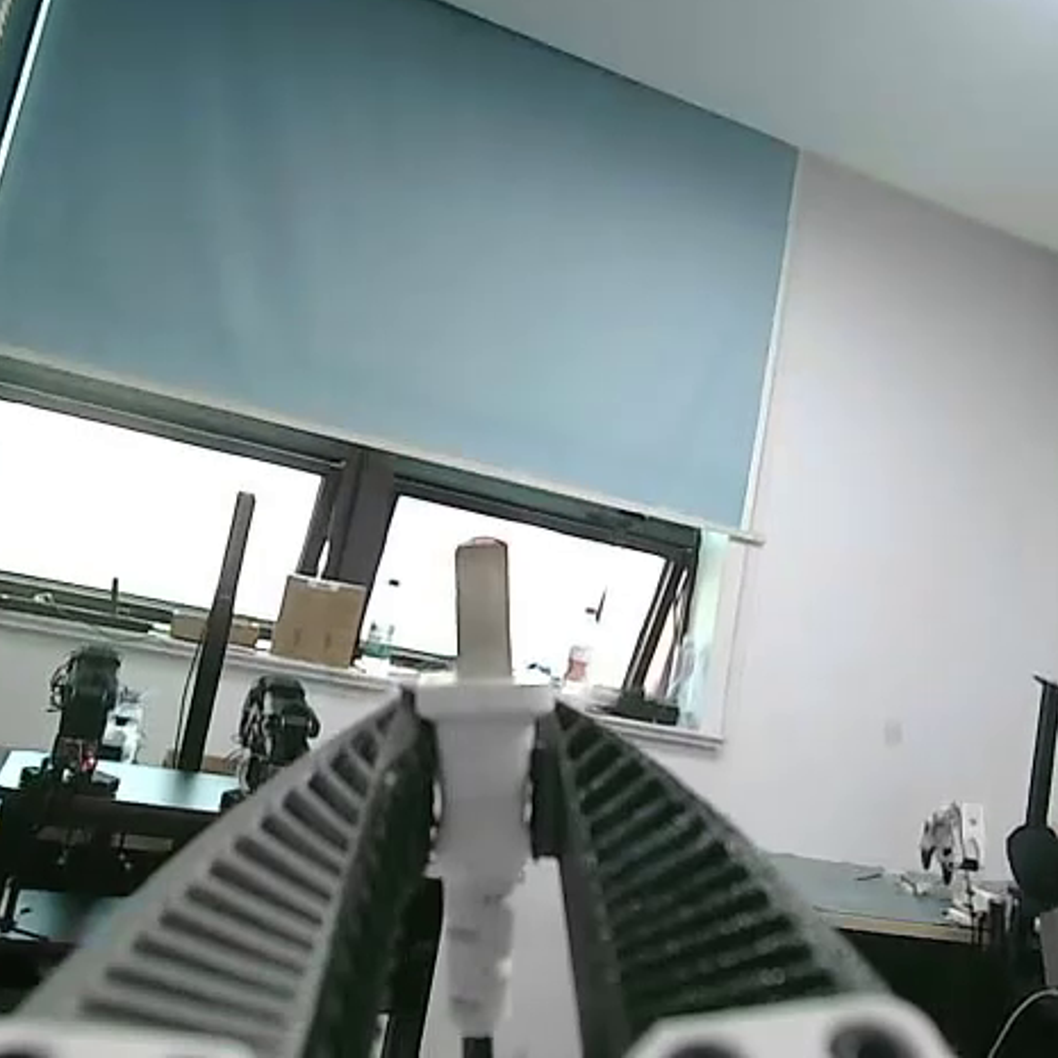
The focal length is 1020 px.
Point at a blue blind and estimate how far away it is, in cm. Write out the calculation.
Location: (376, 285)
Endpoints: (21, 123), (775, 306)
Apparent size = sqrt((775 - 21)^2 + (306 - 123)^2) = 776 px
True size ≈ 170.7 cm
Depth = focal length * true size / apparent size = 1020 * 170.7 / 776 = 224.4 cm
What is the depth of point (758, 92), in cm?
240.5
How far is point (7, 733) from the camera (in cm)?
200.8
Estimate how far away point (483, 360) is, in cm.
227.8
